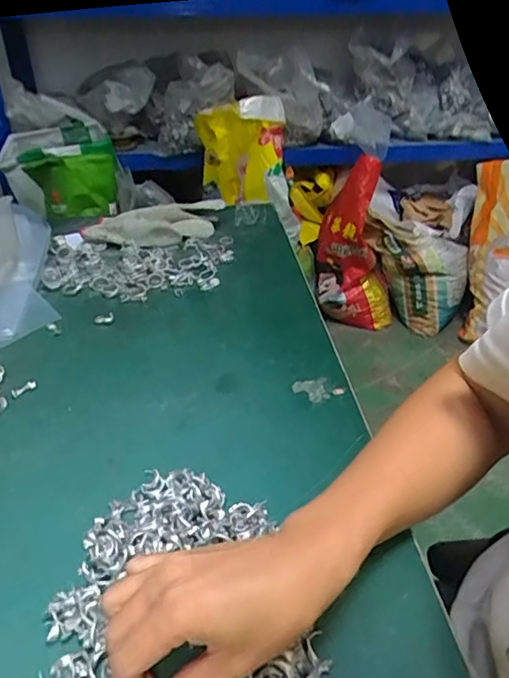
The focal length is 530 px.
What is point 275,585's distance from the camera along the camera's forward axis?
0.257m

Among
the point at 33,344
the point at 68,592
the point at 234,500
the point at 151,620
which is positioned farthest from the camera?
the point at 33,344

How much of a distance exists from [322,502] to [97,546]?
15.4 centimetres

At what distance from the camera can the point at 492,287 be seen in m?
1.753

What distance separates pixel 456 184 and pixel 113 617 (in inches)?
90.61

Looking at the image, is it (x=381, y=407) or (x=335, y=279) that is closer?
(x=381, y=407)

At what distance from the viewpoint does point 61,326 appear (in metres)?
0.579

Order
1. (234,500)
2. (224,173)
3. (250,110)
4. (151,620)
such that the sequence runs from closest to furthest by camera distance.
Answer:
(151,620), (234,500), (250,110), (224,173)

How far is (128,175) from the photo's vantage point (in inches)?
68.07

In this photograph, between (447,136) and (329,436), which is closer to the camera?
(329,436)

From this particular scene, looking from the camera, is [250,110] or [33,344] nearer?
[33,344]

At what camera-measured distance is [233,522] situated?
357mm

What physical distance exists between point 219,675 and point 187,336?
35.1 cm

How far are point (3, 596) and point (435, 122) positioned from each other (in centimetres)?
198.1

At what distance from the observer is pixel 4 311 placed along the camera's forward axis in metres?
0.596

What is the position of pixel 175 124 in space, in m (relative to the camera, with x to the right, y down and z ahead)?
(-0.266, -0.721, 1.769)

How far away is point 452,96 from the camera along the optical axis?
187.0 cm

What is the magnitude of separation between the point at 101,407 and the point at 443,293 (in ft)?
5.346

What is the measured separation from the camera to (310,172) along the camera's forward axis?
1.854 m

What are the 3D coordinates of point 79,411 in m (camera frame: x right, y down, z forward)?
(-0.155, 0.064, 0.468)

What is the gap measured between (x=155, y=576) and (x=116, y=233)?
1.836 feet

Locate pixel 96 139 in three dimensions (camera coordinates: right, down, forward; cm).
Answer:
(-52.6, -66.3, 175.1)

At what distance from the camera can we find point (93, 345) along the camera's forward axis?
21.87 inches
